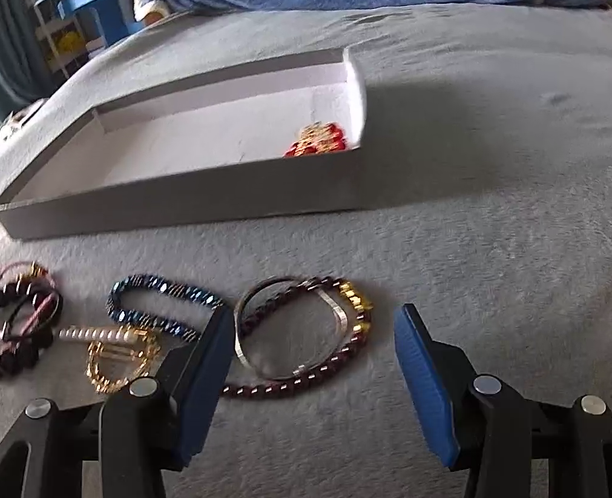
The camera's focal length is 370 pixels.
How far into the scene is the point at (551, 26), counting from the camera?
About 46.0 centimeters.
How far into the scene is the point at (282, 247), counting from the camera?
About 18.8 centimeters.
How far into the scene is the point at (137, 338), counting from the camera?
About 15.2 centimeters.
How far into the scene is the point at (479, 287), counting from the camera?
About 14.7 centimeters.
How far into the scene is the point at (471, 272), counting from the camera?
About 15.4 centimeters.
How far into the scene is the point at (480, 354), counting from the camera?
About 12.5 centimeters.
